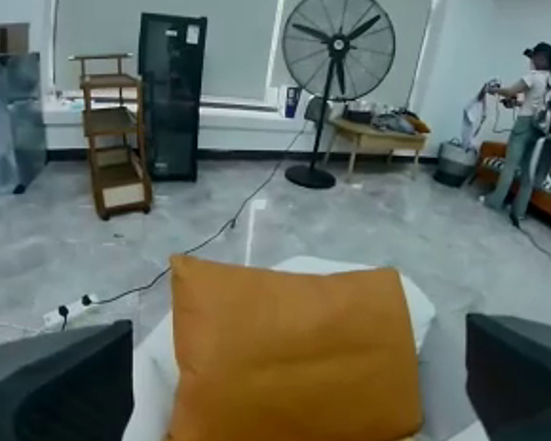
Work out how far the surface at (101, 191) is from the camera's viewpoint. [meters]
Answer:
1.32
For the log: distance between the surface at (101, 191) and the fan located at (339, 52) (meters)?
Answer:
1.65
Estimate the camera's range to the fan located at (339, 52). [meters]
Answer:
1.67
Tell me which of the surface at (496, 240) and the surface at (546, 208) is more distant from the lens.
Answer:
surface at (546, 208)
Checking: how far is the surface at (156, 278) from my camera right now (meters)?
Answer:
1.11
